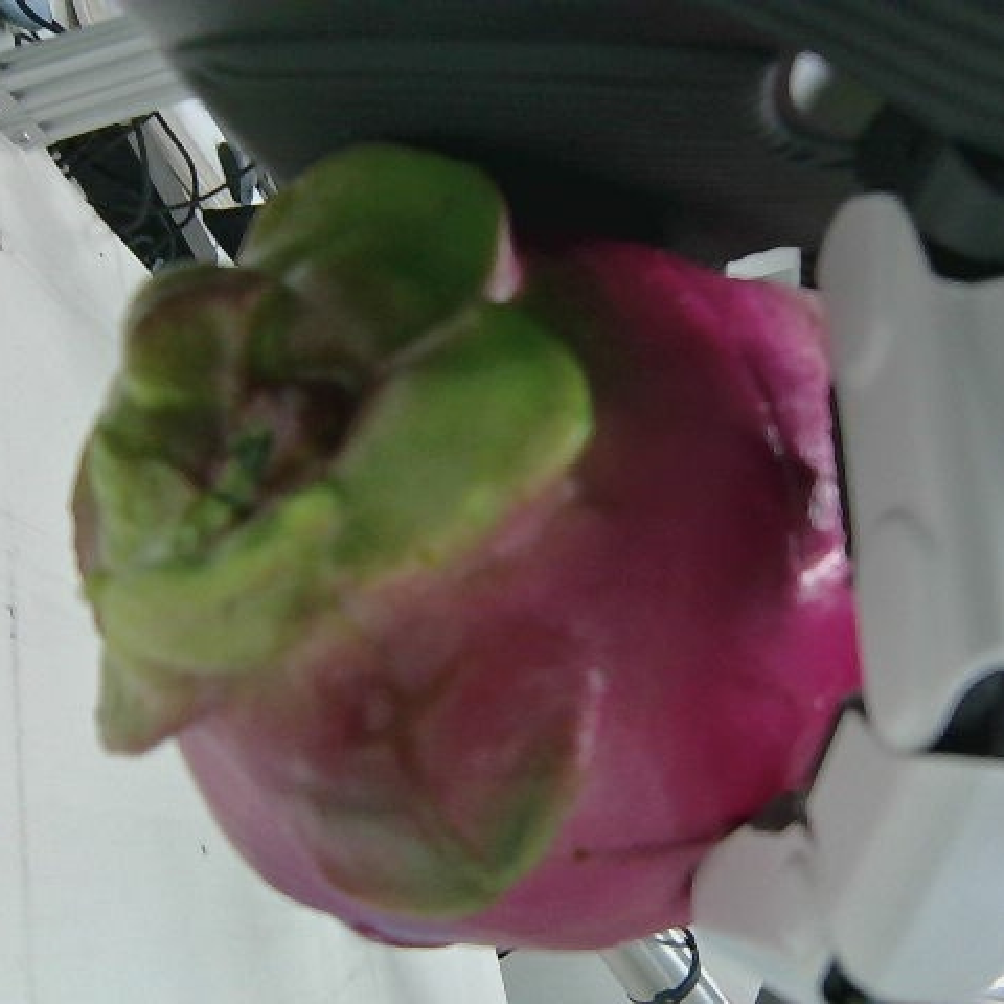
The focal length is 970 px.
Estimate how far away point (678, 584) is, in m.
0.089
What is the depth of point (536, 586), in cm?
8.7
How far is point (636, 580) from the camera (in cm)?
8.8
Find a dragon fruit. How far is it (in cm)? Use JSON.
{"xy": [459, 517], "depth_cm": 8.2}
